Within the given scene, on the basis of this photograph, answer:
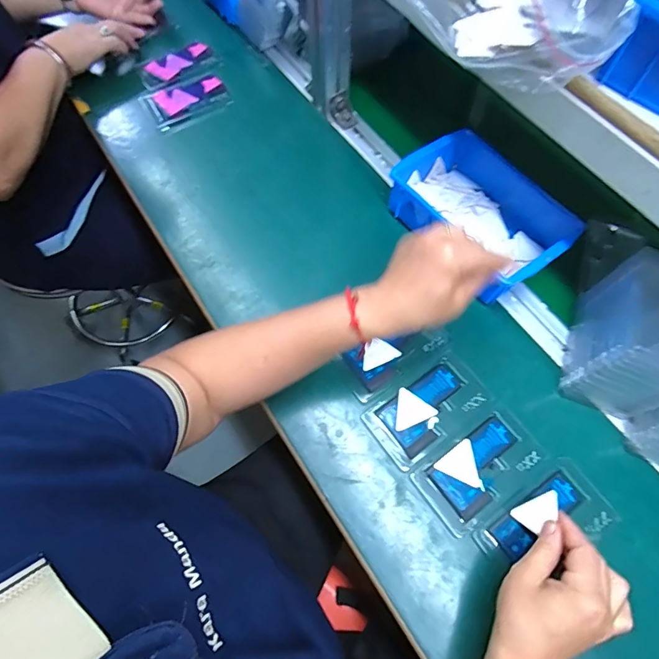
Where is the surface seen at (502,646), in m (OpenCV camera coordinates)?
(0.135, 0.247, 0.334)

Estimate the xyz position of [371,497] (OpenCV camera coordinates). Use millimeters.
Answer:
(42, 168, 429)

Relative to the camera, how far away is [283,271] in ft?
1.84

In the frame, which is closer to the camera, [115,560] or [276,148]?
[115,560]

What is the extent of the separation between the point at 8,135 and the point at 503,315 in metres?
0.63

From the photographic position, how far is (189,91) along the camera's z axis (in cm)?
64.0

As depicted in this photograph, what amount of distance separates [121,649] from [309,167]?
592 mm

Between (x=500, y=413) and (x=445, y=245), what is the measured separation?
0.21 m

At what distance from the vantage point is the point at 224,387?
0.40 metres

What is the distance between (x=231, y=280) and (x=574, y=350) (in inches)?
16.19

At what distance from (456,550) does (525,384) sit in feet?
0.62

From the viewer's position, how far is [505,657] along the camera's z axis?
0.33 meters

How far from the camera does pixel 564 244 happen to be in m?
0.47

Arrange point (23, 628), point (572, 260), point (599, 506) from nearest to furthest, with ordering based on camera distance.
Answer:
point (23, 628), point (599, 506), point (572, 260)

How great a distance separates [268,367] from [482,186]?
1.258 ft

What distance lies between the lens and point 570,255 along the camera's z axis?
0.53 m

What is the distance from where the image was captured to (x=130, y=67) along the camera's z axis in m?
0.68

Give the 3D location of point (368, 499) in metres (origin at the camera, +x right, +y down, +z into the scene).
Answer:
(0.039, 0.170, 0.428)

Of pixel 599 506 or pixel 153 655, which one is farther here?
pixel 599 506

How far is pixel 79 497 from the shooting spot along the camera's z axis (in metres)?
0.21

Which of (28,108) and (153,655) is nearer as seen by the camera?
(153,655)

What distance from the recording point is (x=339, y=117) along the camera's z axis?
0.62 metres

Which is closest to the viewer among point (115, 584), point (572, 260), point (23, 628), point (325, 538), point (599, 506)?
point (23, 628)
